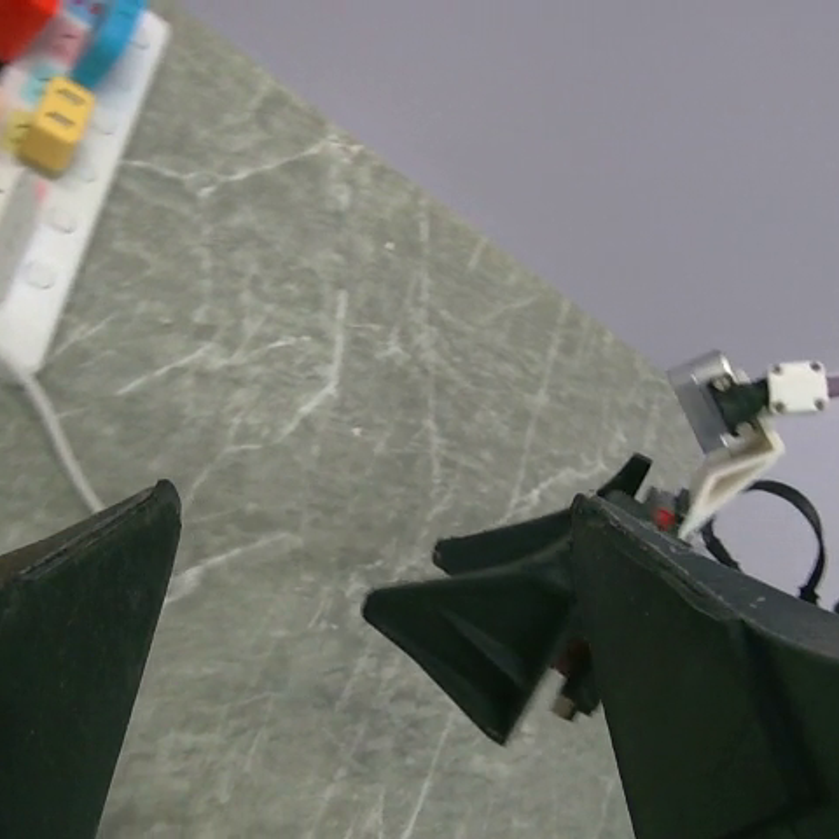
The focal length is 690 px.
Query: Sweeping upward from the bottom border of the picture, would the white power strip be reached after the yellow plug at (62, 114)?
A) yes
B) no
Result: B
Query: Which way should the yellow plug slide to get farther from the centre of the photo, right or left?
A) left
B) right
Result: A
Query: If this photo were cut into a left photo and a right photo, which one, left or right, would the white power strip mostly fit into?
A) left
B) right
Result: A
